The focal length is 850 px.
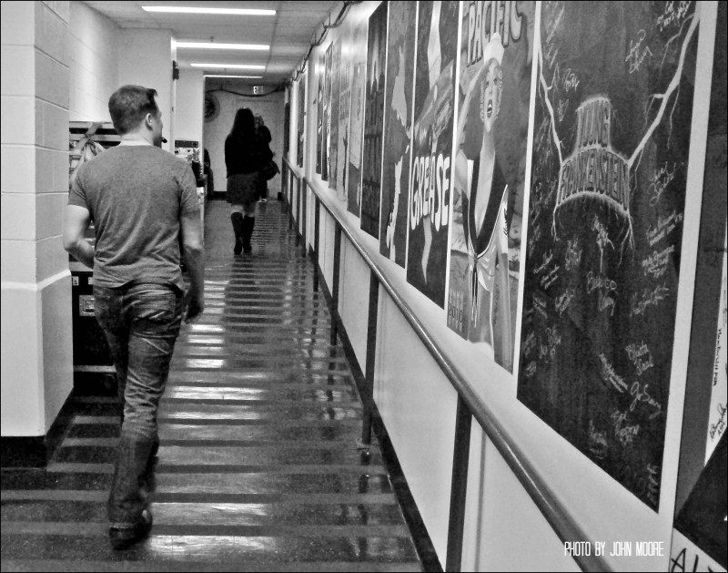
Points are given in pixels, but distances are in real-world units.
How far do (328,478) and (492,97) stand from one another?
171 cm

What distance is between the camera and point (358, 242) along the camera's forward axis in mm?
4223

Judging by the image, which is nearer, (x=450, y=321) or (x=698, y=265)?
(x=698, y=265)

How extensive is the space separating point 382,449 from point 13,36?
7.95 feet

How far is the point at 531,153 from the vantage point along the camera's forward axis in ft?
5.49

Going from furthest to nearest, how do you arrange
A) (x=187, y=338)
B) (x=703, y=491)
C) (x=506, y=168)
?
1. (x=187, y=338)
2. (x=506, y=168)
3. (x=703, y=491)

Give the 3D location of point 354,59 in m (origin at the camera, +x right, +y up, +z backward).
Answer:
(-0.06, 1.36, -5.12)

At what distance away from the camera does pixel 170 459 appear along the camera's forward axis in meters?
3.30

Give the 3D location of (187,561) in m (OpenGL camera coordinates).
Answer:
(-0.48, -0.74, -2.31)

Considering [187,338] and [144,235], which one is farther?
[187,338]

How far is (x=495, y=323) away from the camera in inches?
76.2

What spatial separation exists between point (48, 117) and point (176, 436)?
1.41 m

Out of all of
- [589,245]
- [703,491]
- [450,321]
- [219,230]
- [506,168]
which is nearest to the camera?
[703,491]

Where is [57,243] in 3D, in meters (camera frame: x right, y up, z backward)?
(-1.16, 0.16, -3.23)

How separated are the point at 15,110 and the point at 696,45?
3.60 feet

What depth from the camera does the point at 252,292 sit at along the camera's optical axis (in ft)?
23.1

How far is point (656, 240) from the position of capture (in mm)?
1138

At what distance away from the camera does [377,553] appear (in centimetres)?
259

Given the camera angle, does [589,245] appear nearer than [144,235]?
Yes

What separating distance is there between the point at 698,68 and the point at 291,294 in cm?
610

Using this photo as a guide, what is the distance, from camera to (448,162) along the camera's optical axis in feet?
8.19

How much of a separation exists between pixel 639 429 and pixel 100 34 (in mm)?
8732

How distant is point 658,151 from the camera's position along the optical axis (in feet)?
3.73
